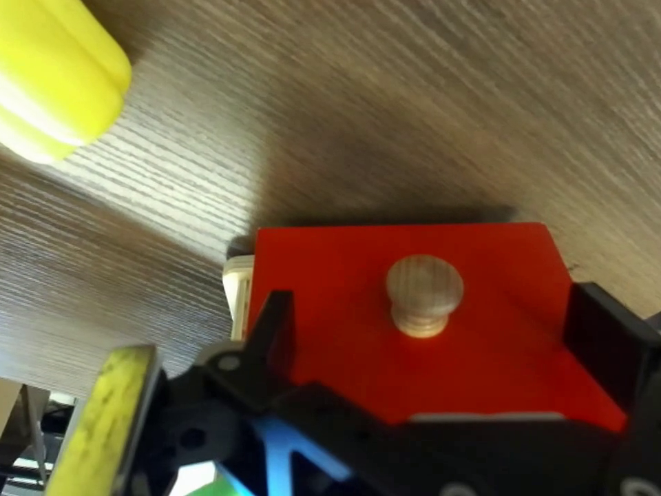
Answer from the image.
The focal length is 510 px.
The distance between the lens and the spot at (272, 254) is twenty centimetres.
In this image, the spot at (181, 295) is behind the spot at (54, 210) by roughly four centimetres.
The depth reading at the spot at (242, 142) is nineteen centimetres.
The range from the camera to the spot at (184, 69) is seventeen centimetres.
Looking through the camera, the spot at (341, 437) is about eight centimetres away.
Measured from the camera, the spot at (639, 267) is twenty-five centimetres away.
